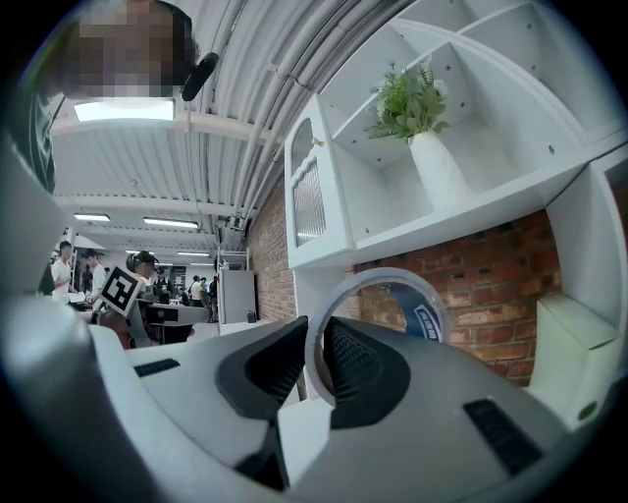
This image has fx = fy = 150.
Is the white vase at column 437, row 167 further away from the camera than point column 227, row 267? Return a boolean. false
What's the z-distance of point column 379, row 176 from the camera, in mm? 482
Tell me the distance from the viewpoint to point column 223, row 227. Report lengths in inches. 131
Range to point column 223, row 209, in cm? 280
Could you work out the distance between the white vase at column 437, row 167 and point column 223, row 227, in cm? 406
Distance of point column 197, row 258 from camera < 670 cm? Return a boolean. true
